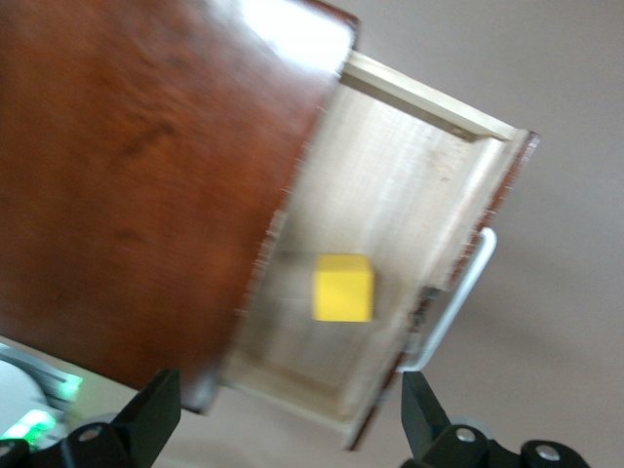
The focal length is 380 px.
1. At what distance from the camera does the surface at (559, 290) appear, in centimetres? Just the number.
48.9
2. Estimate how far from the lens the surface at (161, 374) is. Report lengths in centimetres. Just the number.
13.9
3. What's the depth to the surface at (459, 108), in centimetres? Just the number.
29.9
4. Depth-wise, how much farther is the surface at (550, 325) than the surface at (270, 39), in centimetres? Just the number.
24.9
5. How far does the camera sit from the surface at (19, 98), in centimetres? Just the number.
27.7
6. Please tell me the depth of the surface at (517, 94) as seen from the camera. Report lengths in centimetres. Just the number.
43.6
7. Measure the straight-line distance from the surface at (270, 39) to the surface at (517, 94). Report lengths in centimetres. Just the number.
32.5
